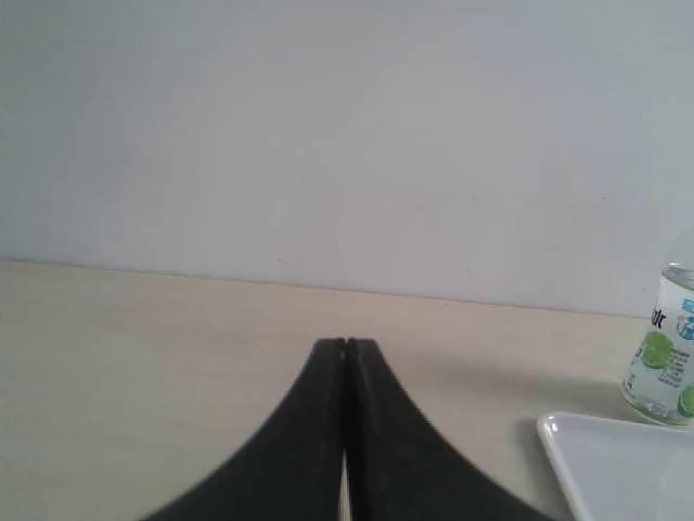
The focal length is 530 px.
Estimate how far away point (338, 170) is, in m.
0.656
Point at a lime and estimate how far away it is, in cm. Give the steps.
Position in the image: (656, 344)
Endpoints: (650, 367), (661, 333)
Apparent size = sqrt((661 - 650)^2 + (367 - 333)^2) = 36 px
Actual size ≈ 3.5 cm
Distance = focal length * actual size / apparent size = 530 * 3.5 / 36 = 51.5 cm
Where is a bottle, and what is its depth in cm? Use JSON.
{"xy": [658, 380], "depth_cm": 51.6}
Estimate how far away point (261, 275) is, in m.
0.704
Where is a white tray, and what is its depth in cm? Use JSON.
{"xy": [622, 471], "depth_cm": 44.9}
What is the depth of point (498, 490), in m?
0.066
